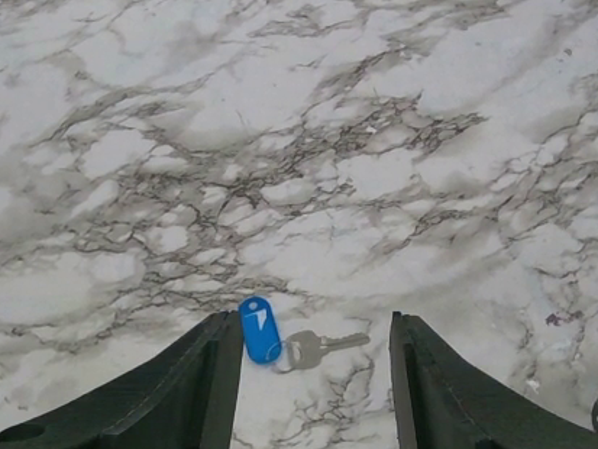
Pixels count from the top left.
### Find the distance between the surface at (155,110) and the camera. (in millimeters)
480 mm

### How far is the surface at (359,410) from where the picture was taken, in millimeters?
338 mm

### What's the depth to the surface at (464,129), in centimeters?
43.7 cm

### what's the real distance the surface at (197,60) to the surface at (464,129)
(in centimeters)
23.5 cm

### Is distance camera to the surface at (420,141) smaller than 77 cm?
Yes

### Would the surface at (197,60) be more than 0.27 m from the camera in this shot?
Yes

